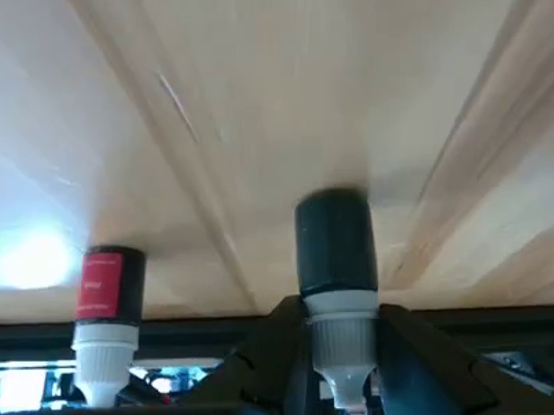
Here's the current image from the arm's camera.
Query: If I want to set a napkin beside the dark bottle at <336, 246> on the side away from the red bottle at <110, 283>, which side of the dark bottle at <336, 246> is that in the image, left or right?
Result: right
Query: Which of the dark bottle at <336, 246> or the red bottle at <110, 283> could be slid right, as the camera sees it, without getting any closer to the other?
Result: the dark bottle
